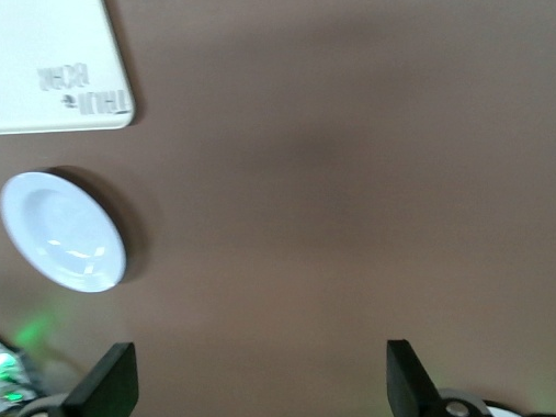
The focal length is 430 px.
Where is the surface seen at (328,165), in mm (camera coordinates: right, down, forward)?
(59, -51, 494)

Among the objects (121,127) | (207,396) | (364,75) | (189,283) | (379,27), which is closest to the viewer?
(379,27)

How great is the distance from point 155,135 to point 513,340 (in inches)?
20.78

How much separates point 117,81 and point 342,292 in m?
0.40

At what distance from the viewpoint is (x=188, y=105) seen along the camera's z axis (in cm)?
51.7

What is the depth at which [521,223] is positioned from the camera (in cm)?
45.0

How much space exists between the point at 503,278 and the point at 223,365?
48.8cm

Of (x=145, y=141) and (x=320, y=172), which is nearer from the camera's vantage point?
(x=320, y=172)

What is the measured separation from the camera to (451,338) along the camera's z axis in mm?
559

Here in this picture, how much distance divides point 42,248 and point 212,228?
12.80 inches

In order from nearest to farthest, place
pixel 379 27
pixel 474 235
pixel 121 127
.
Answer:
pixel 379 27
pixel 474 235
pixel 121 127

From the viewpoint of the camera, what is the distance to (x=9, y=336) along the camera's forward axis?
96.8 centimetres

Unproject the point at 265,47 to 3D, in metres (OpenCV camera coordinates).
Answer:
(-0.013, -0.173, 0.450)

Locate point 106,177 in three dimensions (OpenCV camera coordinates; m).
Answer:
(-0.249, -0.046, 0.624)

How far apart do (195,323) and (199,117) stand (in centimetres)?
36.6

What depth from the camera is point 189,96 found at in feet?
1.68

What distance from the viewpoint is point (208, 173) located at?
55.9 cm

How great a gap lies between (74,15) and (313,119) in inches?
12.35

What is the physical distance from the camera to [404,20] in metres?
0.39

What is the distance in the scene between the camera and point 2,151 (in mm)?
672

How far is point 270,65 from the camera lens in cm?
45.7

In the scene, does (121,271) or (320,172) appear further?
(121,271)
